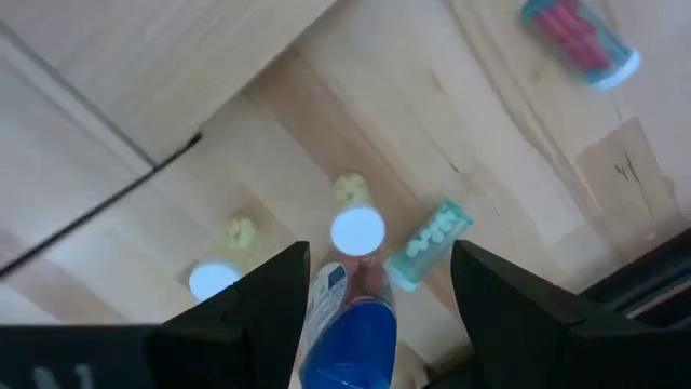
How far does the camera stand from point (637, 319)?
27.4cm

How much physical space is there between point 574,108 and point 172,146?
0.756 ft

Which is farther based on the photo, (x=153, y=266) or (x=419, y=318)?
(x=419, y=318)

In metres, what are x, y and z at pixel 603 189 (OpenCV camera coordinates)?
(0.175, -0.004, 0.242)

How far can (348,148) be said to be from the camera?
0.707 feet

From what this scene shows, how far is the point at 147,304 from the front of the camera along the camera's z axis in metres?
0.255

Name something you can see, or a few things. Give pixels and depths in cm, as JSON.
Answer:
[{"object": "white-capped bottle", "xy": [358, 229], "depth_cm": 17.1}, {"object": "wide blue bottle", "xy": [351, 335], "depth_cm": 17.2}]

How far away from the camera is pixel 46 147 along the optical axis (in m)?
0.202

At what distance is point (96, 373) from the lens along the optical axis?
37 millimetres

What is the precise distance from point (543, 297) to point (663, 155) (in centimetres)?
24.4

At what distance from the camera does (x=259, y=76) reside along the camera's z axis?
19.4 centimetres

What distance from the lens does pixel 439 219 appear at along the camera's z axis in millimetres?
234

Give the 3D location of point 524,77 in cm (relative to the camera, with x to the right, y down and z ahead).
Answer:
(10.2, -6.9, 20.6)

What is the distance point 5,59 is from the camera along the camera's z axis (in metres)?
0.183

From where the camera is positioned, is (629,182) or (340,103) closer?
(340,103)

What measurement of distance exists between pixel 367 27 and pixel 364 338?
0.161 metres

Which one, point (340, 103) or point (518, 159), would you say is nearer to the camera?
point (340, 103)

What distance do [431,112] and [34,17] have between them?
18.8 cm
